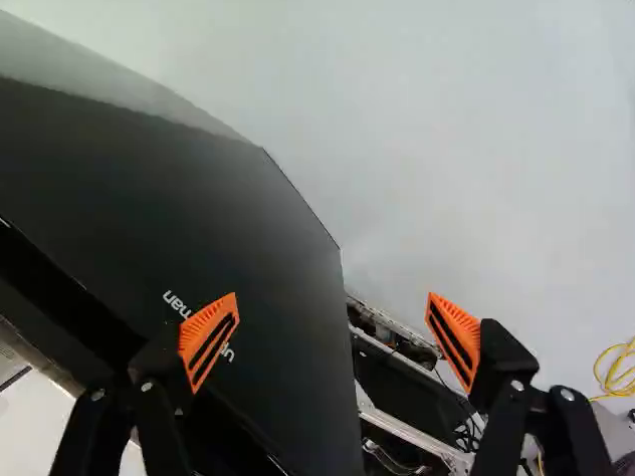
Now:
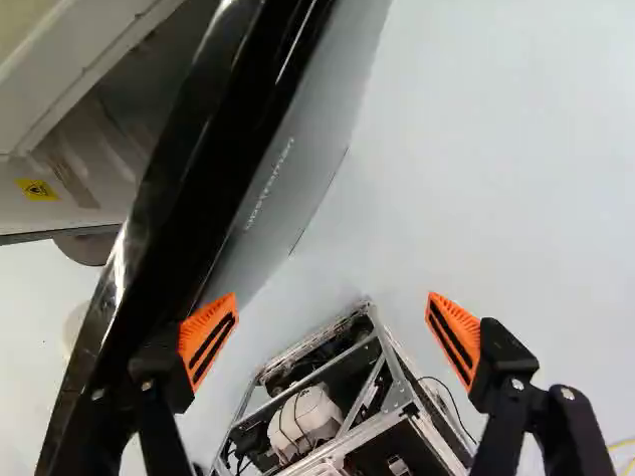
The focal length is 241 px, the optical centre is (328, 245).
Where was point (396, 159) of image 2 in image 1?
[315, 145]
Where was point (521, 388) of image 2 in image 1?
on the gripper
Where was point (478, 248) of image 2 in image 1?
[431, 201]
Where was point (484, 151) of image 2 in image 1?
[403, 99]
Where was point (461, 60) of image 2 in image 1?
[340, 9]
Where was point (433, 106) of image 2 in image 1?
[331, 75]
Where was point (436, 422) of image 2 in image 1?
[421, 383]
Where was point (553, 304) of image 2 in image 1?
[530, 226]
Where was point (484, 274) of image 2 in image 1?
[447, 223]
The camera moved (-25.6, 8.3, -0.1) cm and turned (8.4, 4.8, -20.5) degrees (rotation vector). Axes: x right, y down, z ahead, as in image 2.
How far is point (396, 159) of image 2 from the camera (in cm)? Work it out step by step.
In image 1: (315, 145)
Lens distortion: small
Without the rotation = (315, 145) rotated by (-8.4, -4.8, 20.5) degrees = (324, 182)
Disparity in x = 324 - 396 = -72 px
Pixels from centre = 324 - 328 = -4 px
Depth = (focal length × move right - pixels from centre × move ahead) / disparity = (241 × (-25.6) - (-4) × (-0.1)) / (-72) = (-6169.6 - 0.4) / (-72) = -6170 / (-72) = 85.7 cm
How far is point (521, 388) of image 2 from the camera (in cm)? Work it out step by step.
In image 1: it moves with the camera, so can't triangulate
Depth by eye ≈ 10.3 cm
